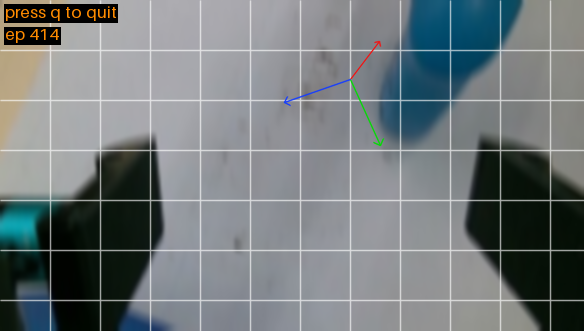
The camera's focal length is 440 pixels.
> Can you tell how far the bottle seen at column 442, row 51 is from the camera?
approximately 0.219 m
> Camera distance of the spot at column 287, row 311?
approximately 0.349 m
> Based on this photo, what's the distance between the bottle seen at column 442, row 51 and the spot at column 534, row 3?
approximately 0.224 m
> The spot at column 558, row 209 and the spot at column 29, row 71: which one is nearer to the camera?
the spot at column 558, row 209
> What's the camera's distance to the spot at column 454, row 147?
approximately 0.361 m
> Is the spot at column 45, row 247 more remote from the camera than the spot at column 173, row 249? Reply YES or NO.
NO
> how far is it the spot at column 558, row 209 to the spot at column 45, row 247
approximately 0.089 m
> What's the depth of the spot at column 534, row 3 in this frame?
approximately 0.378 m
